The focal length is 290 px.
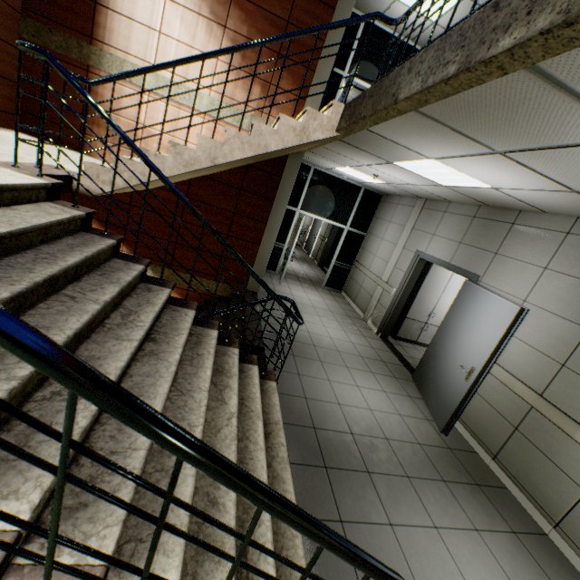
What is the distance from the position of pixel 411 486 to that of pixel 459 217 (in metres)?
4.66

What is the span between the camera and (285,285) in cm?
820

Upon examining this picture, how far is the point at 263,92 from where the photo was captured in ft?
18.1

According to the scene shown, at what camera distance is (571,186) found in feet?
8.88

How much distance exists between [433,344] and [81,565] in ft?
17.1

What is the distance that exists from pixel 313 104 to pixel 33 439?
6.37 metres

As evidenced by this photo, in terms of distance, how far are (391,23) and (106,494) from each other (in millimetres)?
4600

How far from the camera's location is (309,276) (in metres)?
10.1

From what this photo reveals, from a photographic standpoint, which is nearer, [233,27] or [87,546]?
[87,546]

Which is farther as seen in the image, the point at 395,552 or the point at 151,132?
the point at 151,132

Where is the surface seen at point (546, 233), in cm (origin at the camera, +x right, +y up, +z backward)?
(349, 77, -395)

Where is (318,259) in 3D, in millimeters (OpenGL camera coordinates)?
(1247, 1326, -12664)

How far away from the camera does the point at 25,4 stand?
4609mm

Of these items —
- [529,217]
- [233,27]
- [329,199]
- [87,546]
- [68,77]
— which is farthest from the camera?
[329,199]

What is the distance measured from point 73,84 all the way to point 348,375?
477 centimetres

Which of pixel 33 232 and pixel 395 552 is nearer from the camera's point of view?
pixel 33 232

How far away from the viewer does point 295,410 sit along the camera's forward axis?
3.55m

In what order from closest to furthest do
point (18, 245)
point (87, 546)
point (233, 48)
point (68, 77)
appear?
point (87, 546) → point (18, 245) → point (68, 77) → point (233, 48)

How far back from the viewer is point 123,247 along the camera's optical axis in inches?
242

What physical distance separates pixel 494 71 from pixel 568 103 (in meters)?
0.56

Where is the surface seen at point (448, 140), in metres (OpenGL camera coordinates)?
(1.48, 1.39, -2.71)

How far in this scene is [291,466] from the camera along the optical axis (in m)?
2.80

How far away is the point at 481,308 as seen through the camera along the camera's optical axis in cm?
421
